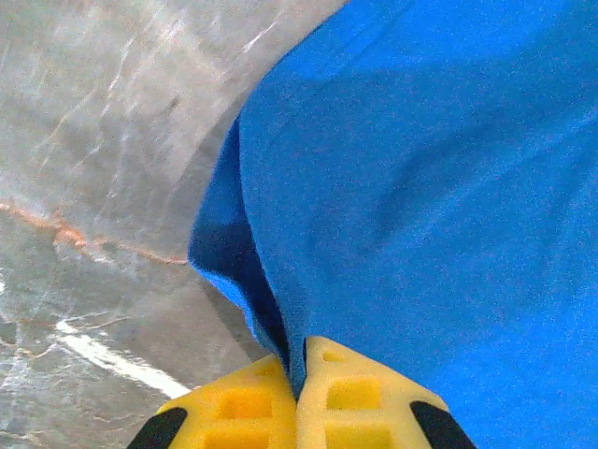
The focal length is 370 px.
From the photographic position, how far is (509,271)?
18.0 cm

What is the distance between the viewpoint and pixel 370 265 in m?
0.156

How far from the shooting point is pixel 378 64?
15.0 centimetres

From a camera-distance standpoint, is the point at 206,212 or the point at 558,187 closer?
the point at 206,212

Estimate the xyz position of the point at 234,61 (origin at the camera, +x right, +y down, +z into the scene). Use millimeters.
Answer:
(-22, -60, 134)

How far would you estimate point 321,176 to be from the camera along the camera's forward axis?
0.482 feet

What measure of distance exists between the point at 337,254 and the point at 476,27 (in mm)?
115

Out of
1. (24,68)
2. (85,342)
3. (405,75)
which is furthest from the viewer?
(405,75)

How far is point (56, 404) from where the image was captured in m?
0.132

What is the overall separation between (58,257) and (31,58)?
63 millimetres

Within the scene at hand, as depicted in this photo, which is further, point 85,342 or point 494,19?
point 494,19

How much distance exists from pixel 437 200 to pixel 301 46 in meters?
0.085

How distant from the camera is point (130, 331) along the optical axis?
13.7cm

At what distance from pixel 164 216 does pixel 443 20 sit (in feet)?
0.461

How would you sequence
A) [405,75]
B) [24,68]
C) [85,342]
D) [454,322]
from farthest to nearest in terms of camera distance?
[454,322] → [405,75] → [85,342] → [24,68]

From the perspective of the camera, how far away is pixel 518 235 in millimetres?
177

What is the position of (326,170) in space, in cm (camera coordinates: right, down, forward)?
(1.3, -2.2, 14.8)

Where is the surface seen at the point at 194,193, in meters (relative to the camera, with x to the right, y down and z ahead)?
(-0.037, -0.012, 0.137)

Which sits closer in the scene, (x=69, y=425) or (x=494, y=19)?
(x=69, y=425)

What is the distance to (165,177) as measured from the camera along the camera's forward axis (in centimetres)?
13.2

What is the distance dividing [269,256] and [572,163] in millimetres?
155

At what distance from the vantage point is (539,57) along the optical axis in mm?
165

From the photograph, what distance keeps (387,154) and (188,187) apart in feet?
0.268
